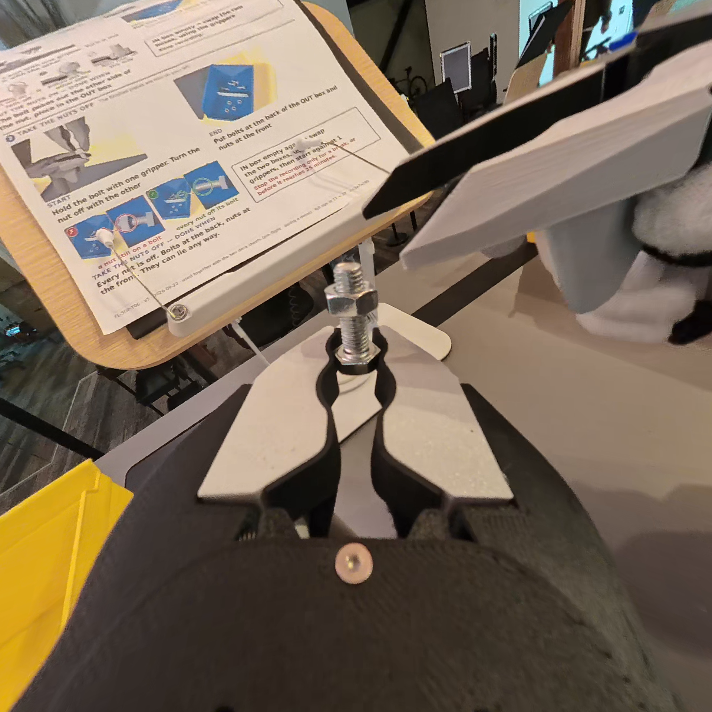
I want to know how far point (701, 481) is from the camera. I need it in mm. ~187 millimetres.
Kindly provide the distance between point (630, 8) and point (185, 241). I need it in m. ~6.730 metres.
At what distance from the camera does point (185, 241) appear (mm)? ~230 millimetres.
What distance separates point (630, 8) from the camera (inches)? ~150.6 inches.
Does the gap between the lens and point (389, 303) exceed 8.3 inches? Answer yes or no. Yes.
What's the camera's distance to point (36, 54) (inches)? ~10.3 inches.
